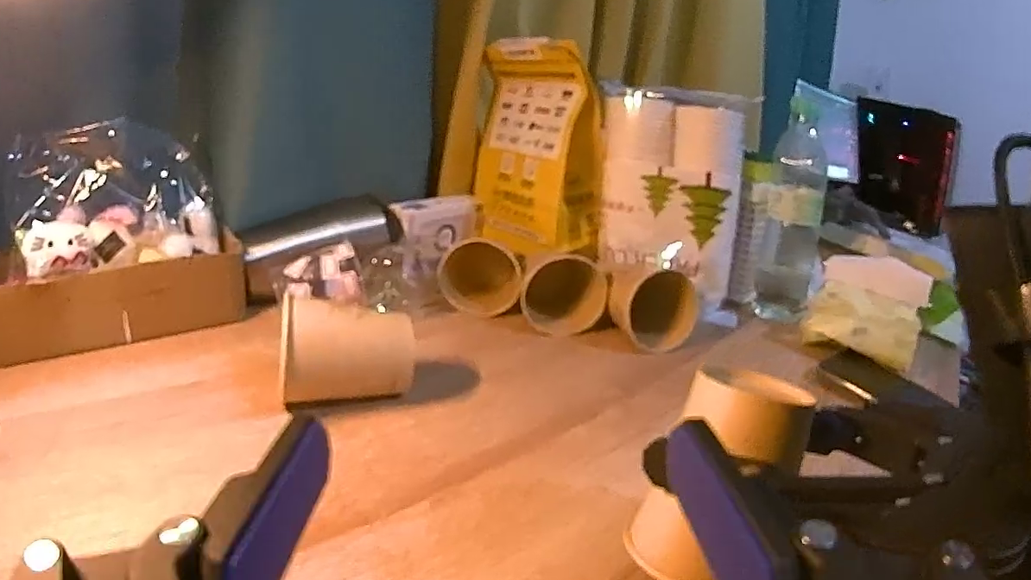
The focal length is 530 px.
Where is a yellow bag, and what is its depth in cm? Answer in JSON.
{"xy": [539, 169], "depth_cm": 53.7}
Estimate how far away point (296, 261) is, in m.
0.44
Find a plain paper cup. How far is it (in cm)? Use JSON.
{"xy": [477, 274], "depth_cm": 49.9}
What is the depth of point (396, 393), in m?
0.34
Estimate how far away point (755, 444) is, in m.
0.16
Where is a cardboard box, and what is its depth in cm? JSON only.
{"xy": [88, 305], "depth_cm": 32.2}
